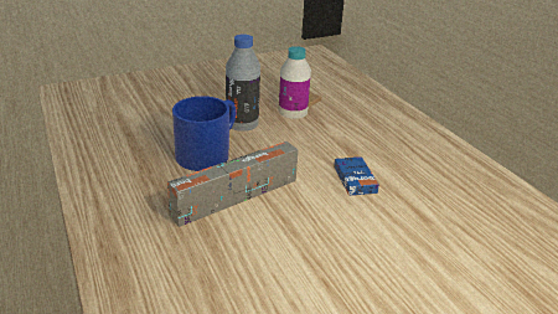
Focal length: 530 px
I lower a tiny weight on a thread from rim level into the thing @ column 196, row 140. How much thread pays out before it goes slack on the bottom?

7.9 cm

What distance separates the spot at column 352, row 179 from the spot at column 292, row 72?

23.2 cm

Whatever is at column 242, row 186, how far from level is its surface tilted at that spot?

90 deg

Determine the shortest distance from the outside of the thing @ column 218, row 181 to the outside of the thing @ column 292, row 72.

16.7 cm

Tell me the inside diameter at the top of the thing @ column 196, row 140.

7.6 cm

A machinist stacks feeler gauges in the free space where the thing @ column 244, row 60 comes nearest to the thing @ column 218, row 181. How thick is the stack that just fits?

13.3 cm

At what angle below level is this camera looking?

33 deg

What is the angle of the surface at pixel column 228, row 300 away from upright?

90 deg

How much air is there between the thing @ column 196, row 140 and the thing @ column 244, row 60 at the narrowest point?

1.6 cm

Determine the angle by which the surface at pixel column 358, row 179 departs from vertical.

89 deg

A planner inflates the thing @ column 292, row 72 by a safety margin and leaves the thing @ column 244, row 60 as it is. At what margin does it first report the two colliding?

4.7 cm

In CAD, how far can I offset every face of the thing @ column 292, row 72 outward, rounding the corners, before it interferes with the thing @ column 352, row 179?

15.7 cm

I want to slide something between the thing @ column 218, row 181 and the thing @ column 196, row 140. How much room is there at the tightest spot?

6.1 cm

